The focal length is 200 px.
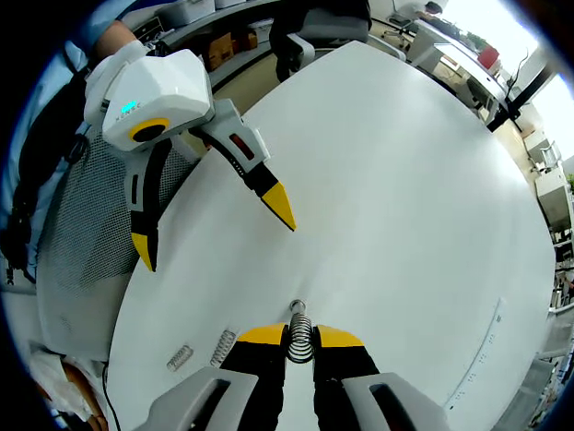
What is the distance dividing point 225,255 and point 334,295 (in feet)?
0.442

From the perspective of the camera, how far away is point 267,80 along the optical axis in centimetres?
134.7

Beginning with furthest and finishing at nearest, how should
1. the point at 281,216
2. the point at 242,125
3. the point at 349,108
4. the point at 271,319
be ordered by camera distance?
the point at 349,108 > the point at 271,319 > the point at 281,216 > the point at 242,125

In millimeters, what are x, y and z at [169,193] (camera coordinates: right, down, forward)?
(-173, -36, 250)

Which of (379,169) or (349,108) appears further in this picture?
(349,108)

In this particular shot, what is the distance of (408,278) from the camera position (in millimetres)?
204

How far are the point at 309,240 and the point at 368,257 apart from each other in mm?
74

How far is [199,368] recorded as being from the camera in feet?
0.582

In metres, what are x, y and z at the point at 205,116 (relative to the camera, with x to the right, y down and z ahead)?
(-0.053, -0.066, 0.110)

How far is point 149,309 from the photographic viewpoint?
0.649ft

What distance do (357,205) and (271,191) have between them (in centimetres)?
12.3

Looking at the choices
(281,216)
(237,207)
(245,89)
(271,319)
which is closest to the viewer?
(281,216)

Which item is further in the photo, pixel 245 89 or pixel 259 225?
pixel 245 89

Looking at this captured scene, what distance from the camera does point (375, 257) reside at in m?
0.214

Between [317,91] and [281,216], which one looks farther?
[317,91]

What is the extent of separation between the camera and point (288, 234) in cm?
22.3

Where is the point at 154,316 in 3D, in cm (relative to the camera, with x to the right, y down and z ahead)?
(-18.4, 13.1, 19.6)

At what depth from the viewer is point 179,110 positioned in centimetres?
8.2

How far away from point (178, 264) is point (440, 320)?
1.212 ft

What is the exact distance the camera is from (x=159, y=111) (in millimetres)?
74

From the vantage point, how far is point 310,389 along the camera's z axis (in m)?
0.169

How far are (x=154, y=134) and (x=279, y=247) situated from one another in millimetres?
171

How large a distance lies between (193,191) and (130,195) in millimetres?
106
